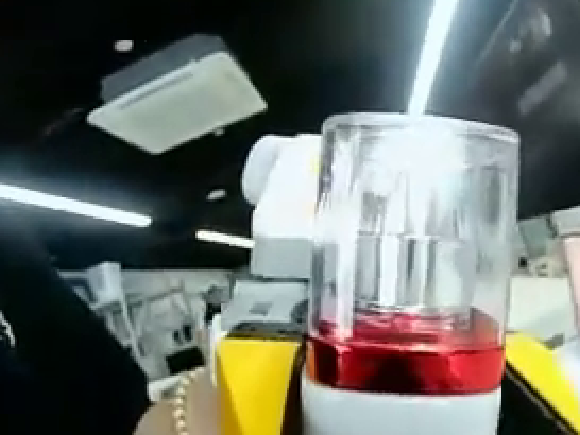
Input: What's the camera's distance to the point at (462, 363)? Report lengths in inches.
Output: 2.8 in
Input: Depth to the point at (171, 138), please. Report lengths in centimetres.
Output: 323.5 cm
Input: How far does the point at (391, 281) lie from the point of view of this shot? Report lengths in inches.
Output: 2.9 in
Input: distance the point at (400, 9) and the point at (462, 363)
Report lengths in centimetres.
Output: 311.9 cm
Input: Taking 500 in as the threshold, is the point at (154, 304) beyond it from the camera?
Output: no
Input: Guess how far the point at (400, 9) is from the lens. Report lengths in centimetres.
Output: 275.4 cm
